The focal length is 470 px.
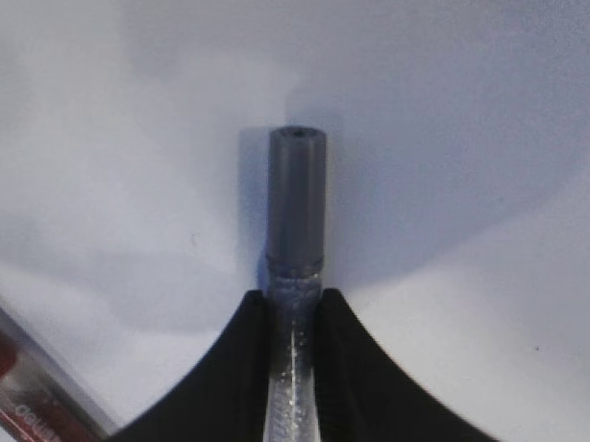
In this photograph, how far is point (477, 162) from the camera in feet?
0.351

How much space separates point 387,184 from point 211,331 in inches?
2.45

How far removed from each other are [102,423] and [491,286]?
11.8cm

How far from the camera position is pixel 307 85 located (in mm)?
102

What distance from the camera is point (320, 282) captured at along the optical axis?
0.112 meters

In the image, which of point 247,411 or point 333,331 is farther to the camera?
point 333,331

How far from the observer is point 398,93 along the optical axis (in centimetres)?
10.2

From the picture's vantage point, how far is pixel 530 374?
0.428 ft

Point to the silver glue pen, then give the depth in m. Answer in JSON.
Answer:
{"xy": [294, 282], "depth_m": 0.108}

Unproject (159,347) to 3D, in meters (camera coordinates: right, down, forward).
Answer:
(-0.038, 0.035, 0.133)

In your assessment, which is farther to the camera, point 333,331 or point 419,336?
point 419,336

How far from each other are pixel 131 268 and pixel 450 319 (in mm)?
84

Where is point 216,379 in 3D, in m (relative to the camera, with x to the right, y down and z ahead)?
(-0.013, 0.026, 0.080)

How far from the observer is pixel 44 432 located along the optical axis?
0.430ft

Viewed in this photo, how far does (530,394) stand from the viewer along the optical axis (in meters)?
0.133

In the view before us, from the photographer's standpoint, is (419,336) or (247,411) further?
(419,336)

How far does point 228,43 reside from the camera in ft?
0.326

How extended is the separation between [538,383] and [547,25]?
9.3 cm
